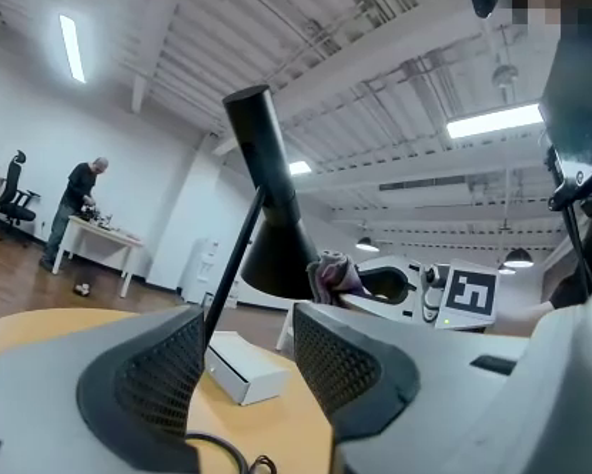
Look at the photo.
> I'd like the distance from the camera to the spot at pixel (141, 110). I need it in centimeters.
Maybe 244.1 centimeters.
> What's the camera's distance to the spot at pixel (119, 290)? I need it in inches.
Its depth is about 85.9 inches.
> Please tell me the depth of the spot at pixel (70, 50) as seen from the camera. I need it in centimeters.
86.7 centimeters from the camera.
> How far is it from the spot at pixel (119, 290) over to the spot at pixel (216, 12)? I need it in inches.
I get 129.4 inches.
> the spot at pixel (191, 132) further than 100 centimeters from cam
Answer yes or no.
Yes
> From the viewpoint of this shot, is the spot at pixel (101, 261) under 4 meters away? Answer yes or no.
Yes
